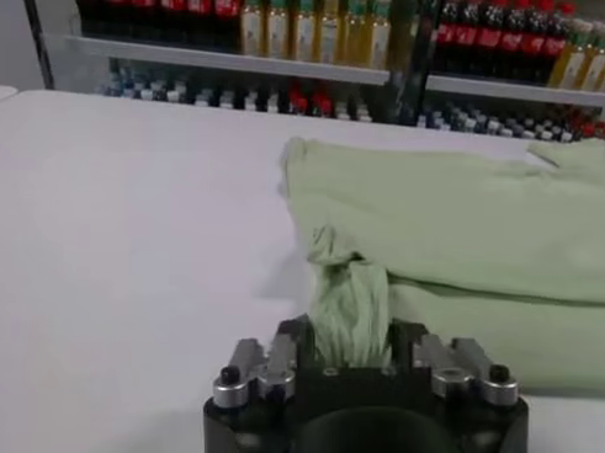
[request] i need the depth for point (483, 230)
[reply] roughly 0.351 metres
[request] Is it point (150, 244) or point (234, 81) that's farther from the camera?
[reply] point (234, 81)
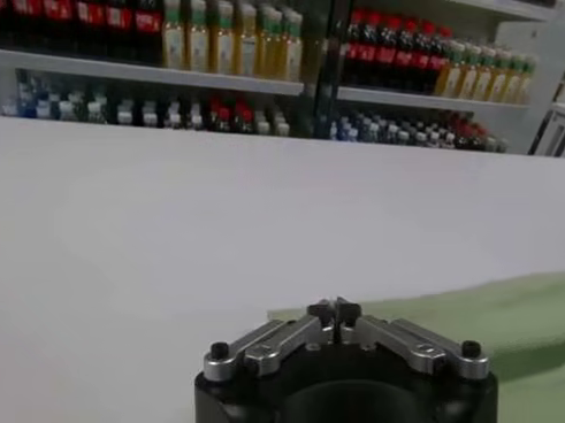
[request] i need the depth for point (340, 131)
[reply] roughly 1.467 metres
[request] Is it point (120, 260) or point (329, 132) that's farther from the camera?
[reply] point (329, 132)
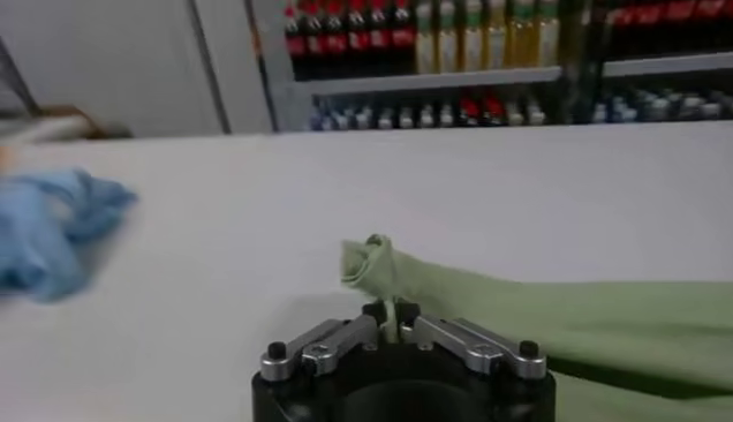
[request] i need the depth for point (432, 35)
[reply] roughly 1.194 metres
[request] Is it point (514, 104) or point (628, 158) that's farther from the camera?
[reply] point (514, 104)
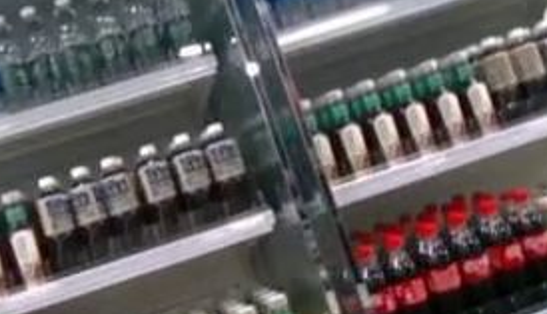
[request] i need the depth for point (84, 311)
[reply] roughly 1.470 metres
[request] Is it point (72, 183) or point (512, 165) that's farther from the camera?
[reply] point (512, 165)
